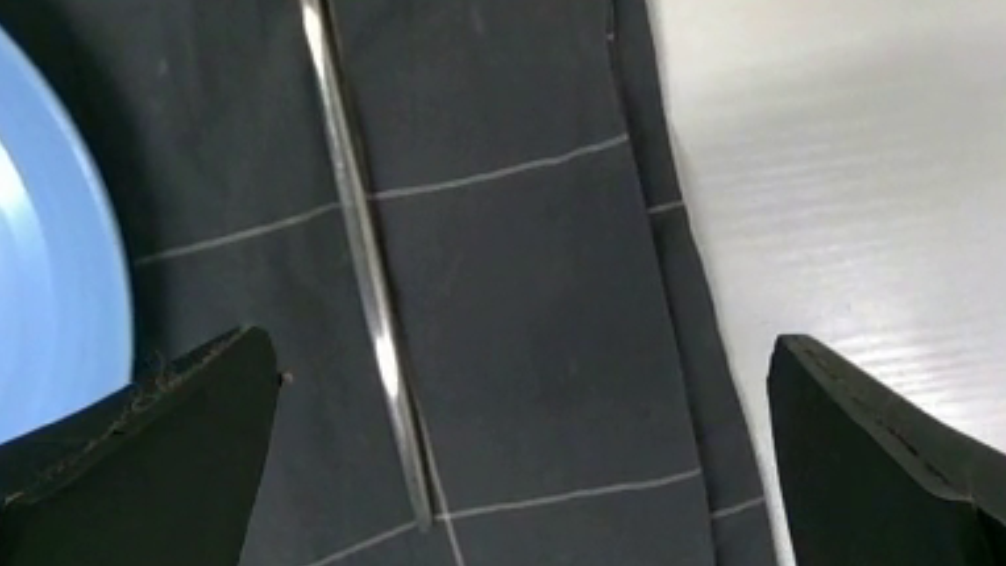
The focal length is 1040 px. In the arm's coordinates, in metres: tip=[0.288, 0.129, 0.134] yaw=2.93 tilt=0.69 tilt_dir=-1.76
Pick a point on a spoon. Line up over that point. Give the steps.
Spoon: pixel (325, 51)
Where the gripper would land: (550, 221)
Error right in the image ≈ -0.056 m
Error up in the image ≈ 0.043 m
Image right, in the arm's axes = (cos(yaw), sin(yaw)) = (cos(2.93), sin(2.93)) = (-0.978, 0.210)
Image up, in the arm's axes = (-sin(yaw), cos(yaw)) = (-0.210, -0.978)
Move = error right × image right + error up × image up = -0.056 × (-0.978, 0.210) + 0.043 × (-0.210, -0.978) = (0.046, -0.054) m
Goal = tip + move = (0.288, 0.129) + (0.046, -0.054) = (0.334, 0.075) m
Length of the move = √(0.046² + (-0.054)²) = 0.071 m
Lined up before moving (within 0.02 m)? 0.071 ≥ 0.02, so no
